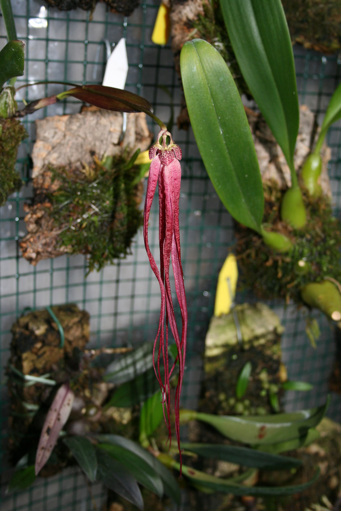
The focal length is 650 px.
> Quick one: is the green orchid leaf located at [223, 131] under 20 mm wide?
No.
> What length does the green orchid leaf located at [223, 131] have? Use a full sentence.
Physically, the green orchid leaf located at [223, 131] is about 145 mm in length.
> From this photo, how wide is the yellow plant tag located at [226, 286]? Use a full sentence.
From the image, the width of the yellow plant tag located at [226, 286] is estimated at 19 mm.
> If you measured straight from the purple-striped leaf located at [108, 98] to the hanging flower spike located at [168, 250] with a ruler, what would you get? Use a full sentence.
As the crow flies, the purple-striped leaf located at [108, 98] to the hanging flower spike located at [168, 250] is 139 mm.
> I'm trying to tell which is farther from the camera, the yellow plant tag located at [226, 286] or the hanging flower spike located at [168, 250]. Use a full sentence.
Measured from the camera, the farther of the yellow plant tag located at [226, 286] and the hanging flower spike located at [168, 250] is the yellow plant tag.
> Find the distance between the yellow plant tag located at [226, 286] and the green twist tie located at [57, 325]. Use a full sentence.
The real-world distance between the yellow plant tag located at [226, 286] and the green twist tie located at [57, 325] is approximately 172 mm.
